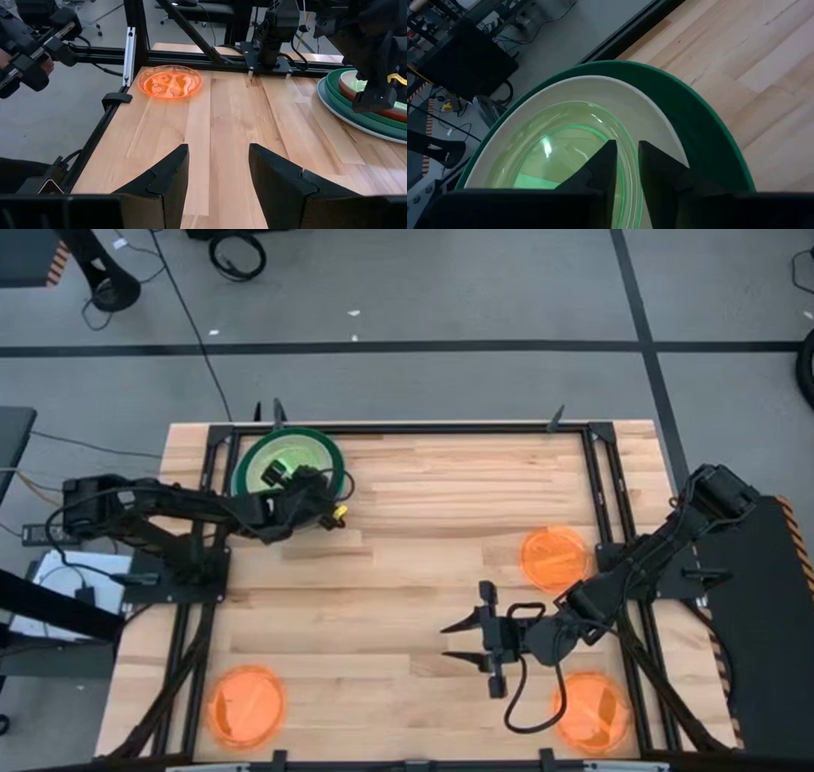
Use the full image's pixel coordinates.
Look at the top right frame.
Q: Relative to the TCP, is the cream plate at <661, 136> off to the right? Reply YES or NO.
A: YES.
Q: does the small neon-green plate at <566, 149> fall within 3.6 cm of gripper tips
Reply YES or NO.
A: NO.
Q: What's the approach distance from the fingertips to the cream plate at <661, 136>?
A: About 1.4 cm.
